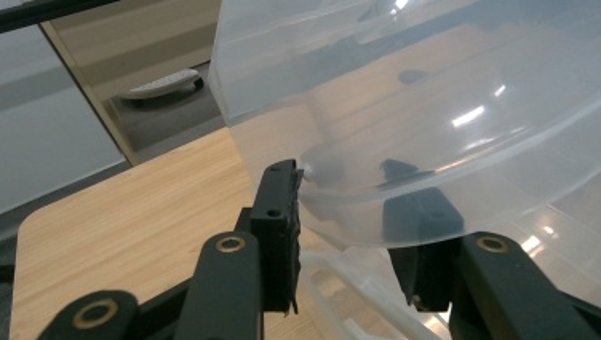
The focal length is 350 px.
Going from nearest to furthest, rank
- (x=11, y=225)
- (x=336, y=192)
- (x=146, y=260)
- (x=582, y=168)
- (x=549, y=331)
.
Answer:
(x=549, y=331) < (x=582, y=168) < (x=336, y=192) < (x=146, y=260) < (x=11, y=225)

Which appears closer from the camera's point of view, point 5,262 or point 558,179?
point 558,179

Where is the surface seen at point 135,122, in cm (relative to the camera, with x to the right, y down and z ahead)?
(-83.7, -24.3, 176.3)

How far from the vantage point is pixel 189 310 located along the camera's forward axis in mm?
56

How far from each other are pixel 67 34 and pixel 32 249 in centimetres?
104.2

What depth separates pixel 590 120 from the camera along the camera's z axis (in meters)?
0.07

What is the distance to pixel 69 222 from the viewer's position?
0.40 meters

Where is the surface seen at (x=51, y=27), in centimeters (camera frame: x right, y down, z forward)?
(-78.6, -45.0, 109.9)

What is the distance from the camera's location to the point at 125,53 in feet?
4.09

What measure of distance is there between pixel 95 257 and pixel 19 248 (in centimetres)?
9.9

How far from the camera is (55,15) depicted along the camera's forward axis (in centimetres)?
81.8

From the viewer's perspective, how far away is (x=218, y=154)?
0.46 meters

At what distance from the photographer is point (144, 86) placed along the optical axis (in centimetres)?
176.6

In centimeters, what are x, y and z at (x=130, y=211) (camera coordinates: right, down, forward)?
(-19.4, 4.7, 39.7)

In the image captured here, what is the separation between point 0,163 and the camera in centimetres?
118.6

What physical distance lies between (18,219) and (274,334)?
1.46 meters

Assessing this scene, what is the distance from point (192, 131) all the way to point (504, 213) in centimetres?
164.8

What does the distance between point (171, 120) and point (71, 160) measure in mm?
515

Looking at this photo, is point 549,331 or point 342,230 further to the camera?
point 342,230

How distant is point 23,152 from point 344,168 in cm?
147.2

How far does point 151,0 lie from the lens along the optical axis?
1.21 m

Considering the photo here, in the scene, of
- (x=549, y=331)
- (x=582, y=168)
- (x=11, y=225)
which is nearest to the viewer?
(x=549, y=331)

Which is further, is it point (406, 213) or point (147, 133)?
point (147, 133)
